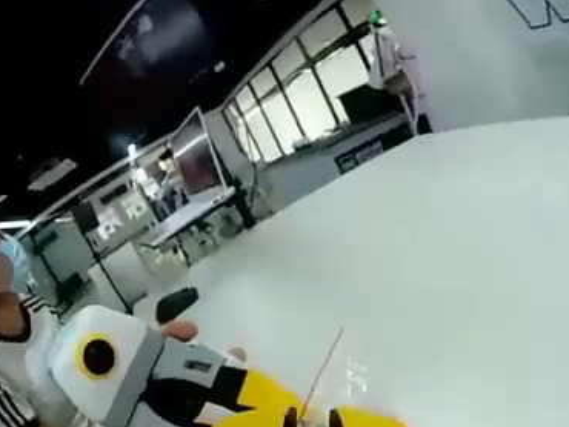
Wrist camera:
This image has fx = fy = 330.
Depth of point (234, 366) from the viewer? (Unit: mm) Digits only. -> 190
What's the depth to point (539, 105)? (Unit: mm) Digits only. -> 1704
Estimate the distance that separates point (419, 289) and point (123, 400). (Unit: mm) Digits only. -> 284
Point (539, 105) is how far from point (260, 323)? (Unit: mm) Digits only. -> 2443
quick check: point (123, 400) or point (260, 323) closer to cam? -> point (123, 400)
Point (435, 400) is less than 90 mm from camera, true? -> Nope.
Estimate the distance that separates point (234, 366) and point (435, 400). (Unit: mm) Digits only. -> 138
